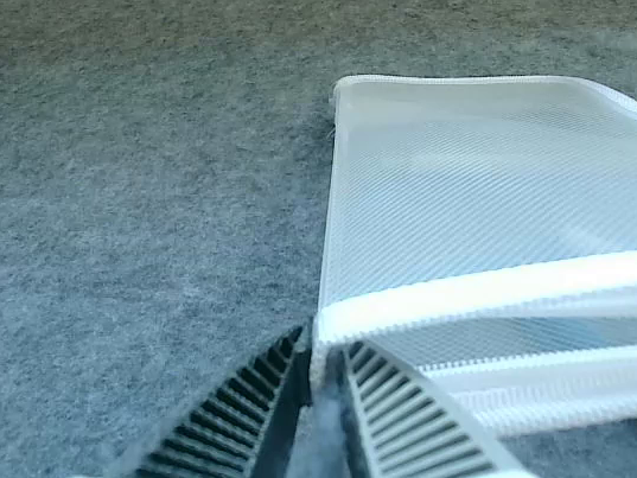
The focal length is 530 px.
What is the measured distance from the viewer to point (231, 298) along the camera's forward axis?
0.25 m

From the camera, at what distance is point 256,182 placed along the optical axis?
0.30 meters

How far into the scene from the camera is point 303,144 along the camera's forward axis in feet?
1.03

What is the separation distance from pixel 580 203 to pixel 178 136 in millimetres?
221

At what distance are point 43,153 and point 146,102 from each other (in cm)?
6.8

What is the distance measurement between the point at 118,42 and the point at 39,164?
126 millimetres

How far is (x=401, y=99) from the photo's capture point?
324 millimetres

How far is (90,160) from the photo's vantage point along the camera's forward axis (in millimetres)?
313

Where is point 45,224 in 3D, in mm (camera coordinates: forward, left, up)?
(282, 140, 7)

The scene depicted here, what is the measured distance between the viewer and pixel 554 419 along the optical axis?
119mm

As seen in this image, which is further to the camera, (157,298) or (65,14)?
(65,14)

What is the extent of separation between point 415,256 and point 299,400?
0.335 ft

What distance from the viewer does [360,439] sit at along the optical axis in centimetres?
9.4

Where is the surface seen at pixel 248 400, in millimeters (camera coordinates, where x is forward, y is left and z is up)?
(106, 14, -32)

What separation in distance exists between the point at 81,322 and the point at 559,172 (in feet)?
0.75

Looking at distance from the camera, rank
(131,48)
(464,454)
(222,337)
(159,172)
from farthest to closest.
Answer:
(131,48)
(159,172)
(222,337)
(464,454)

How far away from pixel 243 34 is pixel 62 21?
140mm

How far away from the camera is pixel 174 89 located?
1.157ft

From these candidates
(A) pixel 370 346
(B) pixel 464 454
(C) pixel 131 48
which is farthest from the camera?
(C) pixel 131 48

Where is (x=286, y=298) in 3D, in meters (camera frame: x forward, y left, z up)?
(0.246, 0.015, -0.027)

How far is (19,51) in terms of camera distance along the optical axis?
38.8 centimetres

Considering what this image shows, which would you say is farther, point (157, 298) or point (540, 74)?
point (540, 74)

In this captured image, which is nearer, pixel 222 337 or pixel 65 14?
pixel 222 337
